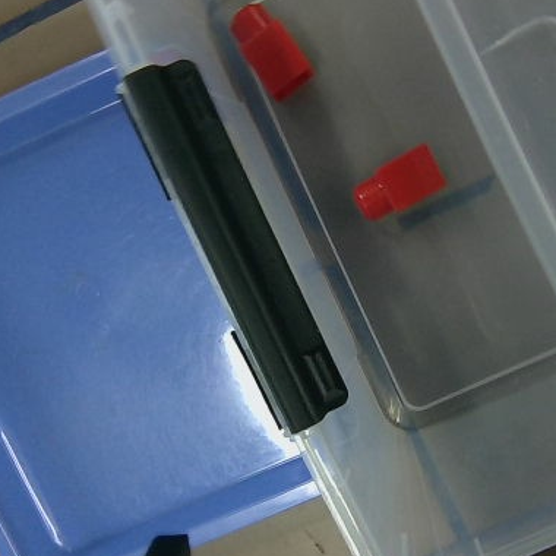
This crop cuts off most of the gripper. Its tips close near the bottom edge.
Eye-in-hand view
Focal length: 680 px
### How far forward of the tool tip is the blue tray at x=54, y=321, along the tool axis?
Around 334 mm

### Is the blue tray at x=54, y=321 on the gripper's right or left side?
Left

